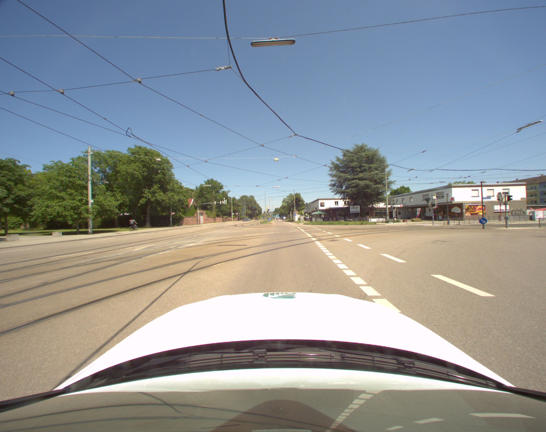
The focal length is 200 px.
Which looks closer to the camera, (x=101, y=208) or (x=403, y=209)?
(x=101, y=208)

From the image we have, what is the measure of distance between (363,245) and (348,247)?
1101 millimetres

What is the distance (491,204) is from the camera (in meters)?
39.5

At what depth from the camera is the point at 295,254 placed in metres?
8.63

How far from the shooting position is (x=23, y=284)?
4.94 metres

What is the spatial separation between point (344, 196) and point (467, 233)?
111ft

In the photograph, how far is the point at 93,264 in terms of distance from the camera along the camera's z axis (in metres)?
7.33

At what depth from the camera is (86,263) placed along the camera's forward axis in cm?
749

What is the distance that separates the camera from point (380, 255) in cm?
785

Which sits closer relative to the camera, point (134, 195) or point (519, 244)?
point (519, 244)

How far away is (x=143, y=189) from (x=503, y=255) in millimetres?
40536

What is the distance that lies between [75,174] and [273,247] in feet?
88.5

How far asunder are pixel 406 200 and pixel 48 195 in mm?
67339

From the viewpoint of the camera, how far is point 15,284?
5.02m

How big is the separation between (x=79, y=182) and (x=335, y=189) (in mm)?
43167

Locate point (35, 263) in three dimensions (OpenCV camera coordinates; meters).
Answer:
(-9.28, 1.83, 7.85)

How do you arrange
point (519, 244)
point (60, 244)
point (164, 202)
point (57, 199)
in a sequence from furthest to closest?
point (164, 202), point (57, 199), point (60, 244), point (519, 244)

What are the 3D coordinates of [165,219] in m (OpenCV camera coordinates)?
(-23.18, 1.03, 42.62)

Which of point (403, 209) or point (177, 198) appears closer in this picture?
point (177, 198)

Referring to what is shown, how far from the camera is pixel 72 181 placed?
76.6 feet

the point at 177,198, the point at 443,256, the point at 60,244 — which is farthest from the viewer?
the point at 177,198

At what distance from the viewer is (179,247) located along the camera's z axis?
11618mm

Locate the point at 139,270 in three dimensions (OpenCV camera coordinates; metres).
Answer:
(-4.19, 1.68, 6.22)
